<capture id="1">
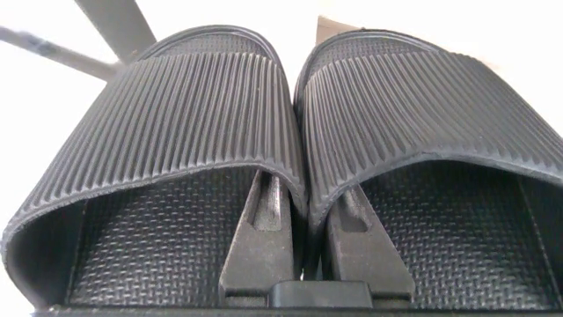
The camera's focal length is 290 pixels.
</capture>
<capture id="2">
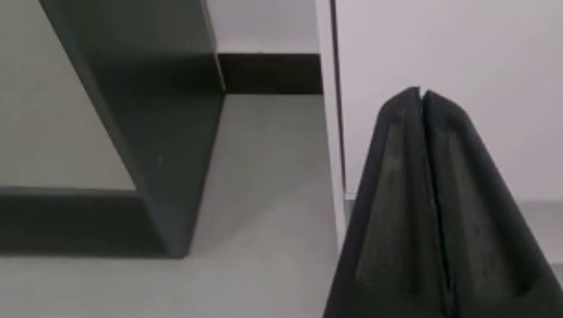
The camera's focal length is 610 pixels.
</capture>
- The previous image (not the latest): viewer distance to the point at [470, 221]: 10 cm.
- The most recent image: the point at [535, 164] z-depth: 42 cm.
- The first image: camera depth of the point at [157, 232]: 10 cm.
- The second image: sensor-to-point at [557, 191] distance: 44 cm.
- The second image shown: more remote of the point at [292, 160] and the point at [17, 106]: The point at [292, 160].
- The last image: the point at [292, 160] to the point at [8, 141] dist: 28 cm.
